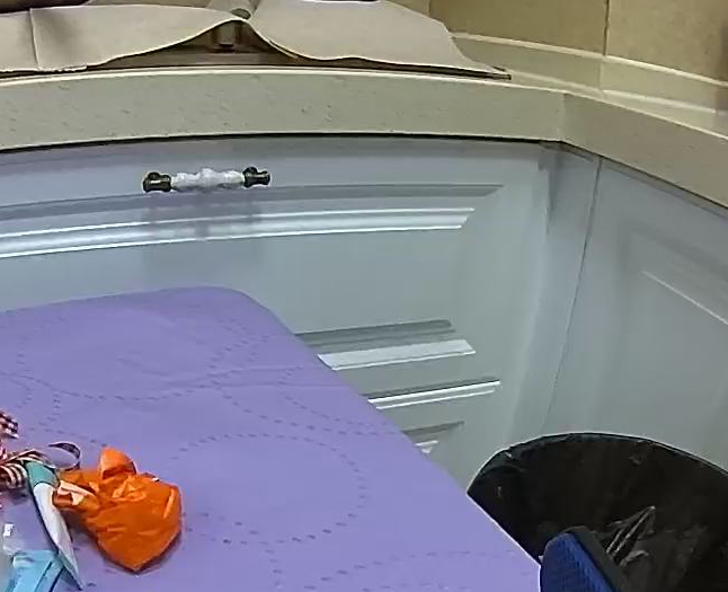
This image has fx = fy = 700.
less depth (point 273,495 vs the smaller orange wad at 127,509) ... The smaller orange wad at 127,509
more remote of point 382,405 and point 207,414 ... Point 382,405
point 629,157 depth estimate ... 0.669 m
